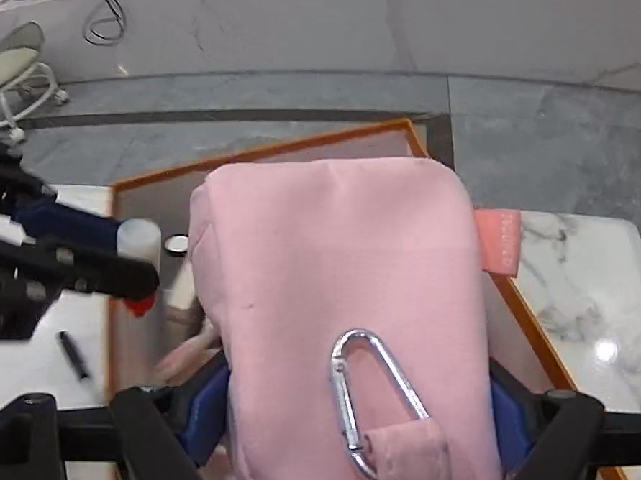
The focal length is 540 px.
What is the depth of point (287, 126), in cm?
126.8
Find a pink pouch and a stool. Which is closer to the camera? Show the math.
Pink pouch: pixel (306, 254), depth: about 13.0 cm
Stool: pixel (14, 70), depth: about 125.1 cm
Comparison: 13.0 < 125.1
Answer: pink pouch
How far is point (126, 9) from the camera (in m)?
1.335
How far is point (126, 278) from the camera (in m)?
0.197
